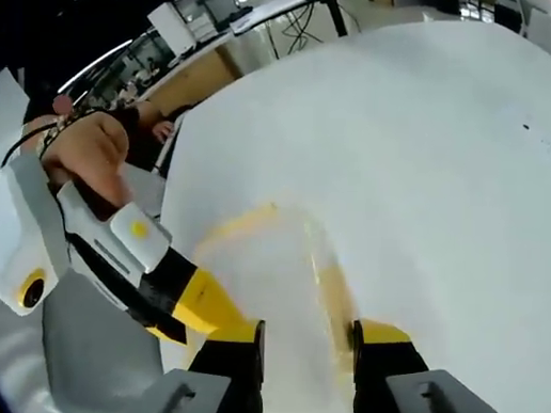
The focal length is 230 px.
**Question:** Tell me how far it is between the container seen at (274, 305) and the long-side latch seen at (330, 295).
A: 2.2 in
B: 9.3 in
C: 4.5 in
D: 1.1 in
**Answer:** A

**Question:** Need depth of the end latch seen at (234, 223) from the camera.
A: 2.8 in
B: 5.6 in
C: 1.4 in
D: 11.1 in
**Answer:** D

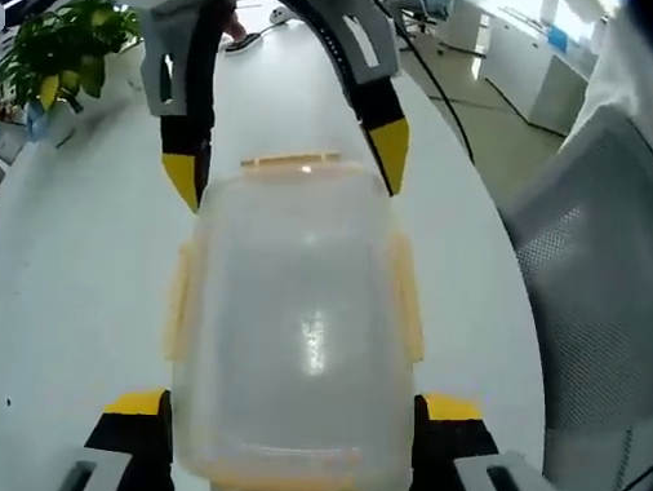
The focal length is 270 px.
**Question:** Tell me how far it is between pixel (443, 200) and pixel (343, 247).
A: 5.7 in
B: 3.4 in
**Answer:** A

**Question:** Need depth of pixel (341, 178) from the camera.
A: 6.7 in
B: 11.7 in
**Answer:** A

